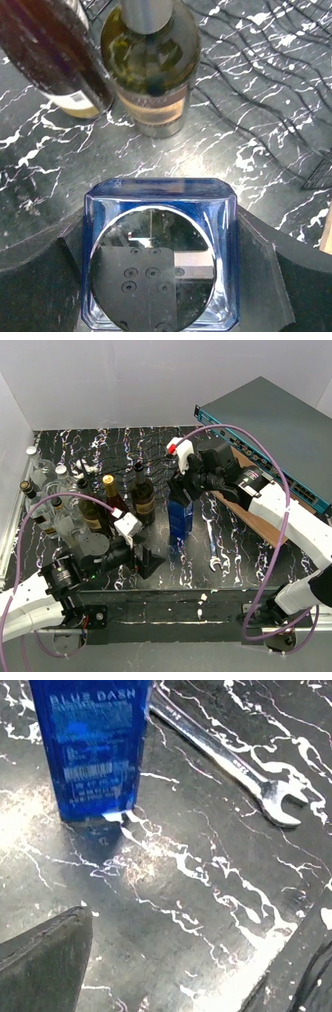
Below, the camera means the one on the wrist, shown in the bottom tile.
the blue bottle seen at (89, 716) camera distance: 25.1 cm
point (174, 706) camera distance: 40.4 cm
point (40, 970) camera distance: 11.3 cm
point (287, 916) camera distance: 34.0 cm
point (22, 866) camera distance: 32.3 cm
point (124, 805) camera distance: 34.4 cm
